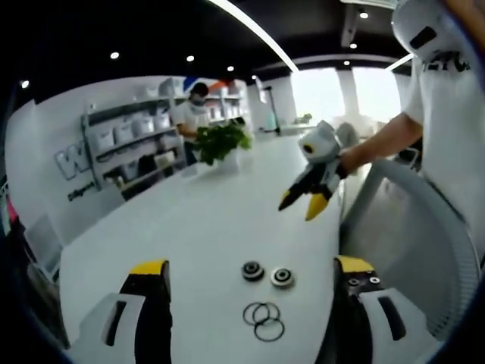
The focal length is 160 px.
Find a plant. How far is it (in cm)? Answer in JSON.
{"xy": [214, 142], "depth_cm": 86.2}
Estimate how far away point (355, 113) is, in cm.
383.1
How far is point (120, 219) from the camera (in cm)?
64.3
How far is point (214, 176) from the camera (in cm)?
95.0
